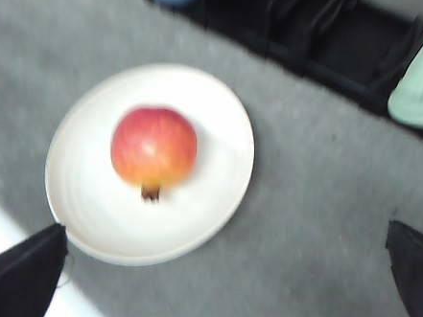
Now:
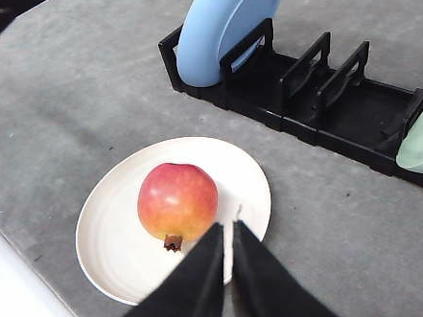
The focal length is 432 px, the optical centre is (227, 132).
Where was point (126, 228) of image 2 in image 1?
[99, 170]
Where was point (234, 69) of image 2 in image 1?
out of view
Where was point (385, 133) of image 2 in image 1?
[378, 70]
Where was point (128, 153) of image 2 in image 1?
[95, 80]
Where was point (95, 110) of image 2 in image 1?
[54, 23]
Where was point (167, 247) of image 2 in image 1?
[144, 196]
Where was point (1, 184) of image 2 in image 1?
out of view
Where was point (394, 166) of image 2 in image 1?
[386, 109]
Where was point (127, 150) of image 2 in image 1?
[94, 76]
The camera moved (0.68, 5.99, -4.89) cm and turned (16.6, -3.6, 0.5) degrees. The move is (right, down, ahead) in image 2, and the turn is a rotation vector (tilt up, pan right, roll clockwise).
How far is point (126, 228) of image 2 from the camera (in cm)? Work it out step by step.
Match in image 1: (99, 170)
Lens distortion: small
Corrected for the turn = (99, 170) rotated by (-16.6, 3.6, -0.5) degrees = (121, 303)
Disparity in y = 303 − 228 = 75 px
Pixels from centre = 303 − 132 = 171 px
Depth = (focal length × move down − pixels from centre × move ahead) / disparity = (432 × 5.99 − 171 × (-4.89)) / 75 = (2587.68 − (-836.19)) / 75 = 3423.87 / 75 = 45.7 cm
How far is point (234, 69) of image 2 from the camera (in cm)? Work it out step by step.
Match in image 1: out of view, so can't triangulate
Estimated depth ≈ 55.7 cm
